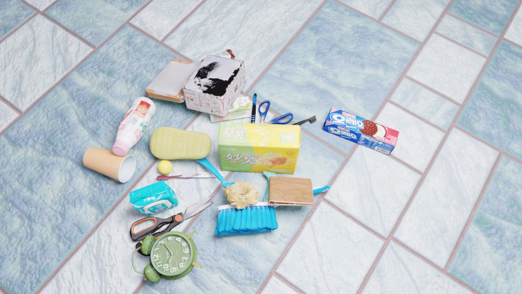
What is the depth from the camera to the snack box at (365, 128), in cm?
108.0
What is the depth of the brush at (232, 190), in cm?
98.8
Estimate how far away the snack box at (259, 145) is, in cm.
99.6
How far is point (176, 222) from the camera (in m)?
0.971
